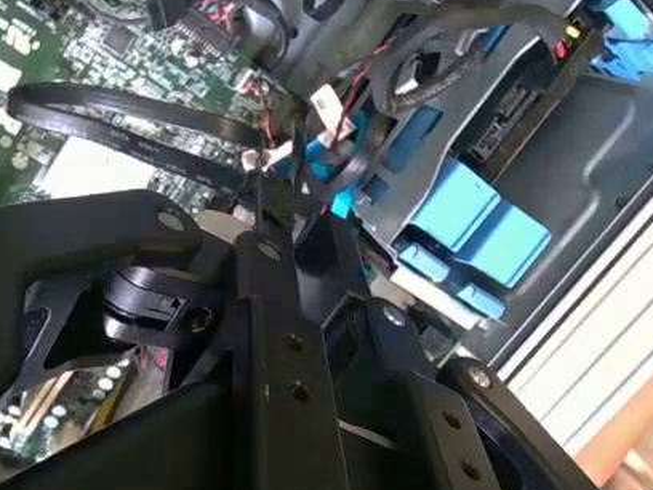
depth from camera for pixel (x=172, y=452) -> 7.2 cm.
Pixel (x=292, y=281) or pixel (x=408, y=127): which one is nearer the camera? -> Pixel (x=292, y=281).
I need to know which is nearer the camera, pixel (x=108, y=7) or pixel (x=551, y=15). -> Pixel (x=551, y=15).
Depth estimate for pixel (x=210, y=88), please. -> 31.9 cm.
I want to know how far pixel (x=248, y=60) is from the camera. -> 32.0 cm.
